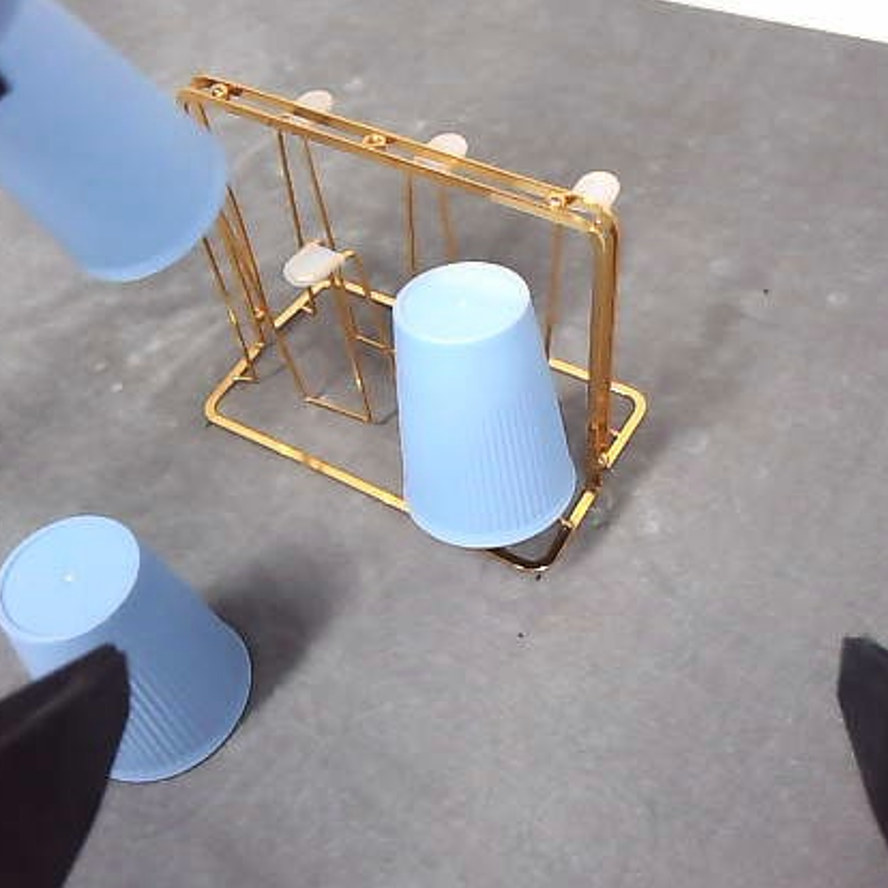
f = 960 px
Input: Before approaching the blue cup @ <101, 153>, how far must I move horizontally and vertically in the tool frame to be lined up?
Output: 112 mm to the left and 48 mm up
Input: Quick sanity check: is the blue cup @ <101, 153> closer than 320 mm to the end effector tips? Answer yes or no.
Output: yes
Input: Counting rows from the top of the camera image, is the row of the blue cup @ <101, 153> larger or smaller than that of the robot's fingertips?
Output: smaller
